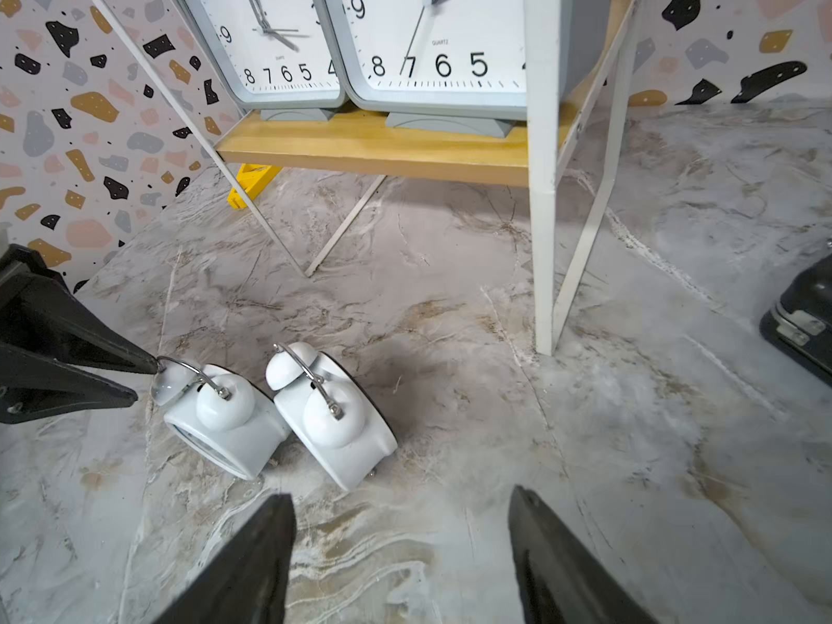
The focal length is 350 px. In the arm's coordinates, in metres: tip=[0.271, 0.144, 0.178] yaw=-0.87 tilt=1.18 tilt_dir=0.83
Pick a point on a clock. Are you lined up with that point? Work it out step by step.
Clock: at (261, 40)
Spot straight below the gripper: (481, 574)
Gap right in the picture ≈ -0.097 m
Gap up in the picture ≈ 0.290 m
Picture right, in the arm's axes = (cos(yaw), sin(yaw)) = (cos(-0.87), sin(-0.87)) = (0.645, -0.764)
Picture up, in the arm's axes = (-sin(yaw), cos(yaw)) = (0.764, 0.645)
Move = gap right · picture right + gap up · picture up = -0.097 · (0.645, -0.764) + 0.290 · (0.764, 0.645) = (0.159, 0.261) m
New position = tip + move = (0.271, 0.144) + (0.159, 0.261) = (0.430, 0.405) m
Length of the move = √(0.159² + 0.261²) = 0.306 m
Lined up (within 0.02 m)? 0.306 ≥ 0.02, so no
